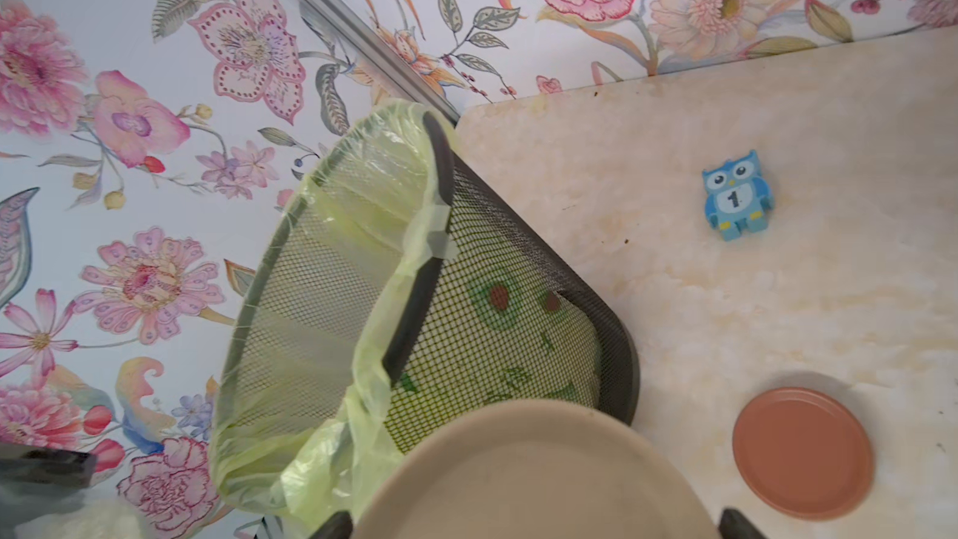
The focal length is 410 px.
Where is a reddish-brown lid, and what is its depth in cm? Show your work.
Pixel: (803, 454)
Endpoints: (760, 497), (847, 410)
Apparent size = sqrt((847 - 760)^2 + (497 - 410)^2) = 123 px
Real size ≈ 7.9 cm
Depth = focal length * real size / apparent size = 410 * 7.9 / 123 = 26.3 cm
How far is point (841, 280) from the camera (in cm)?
30.9
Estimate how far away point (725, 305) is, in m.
0.357
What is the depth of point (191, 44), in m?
0.551
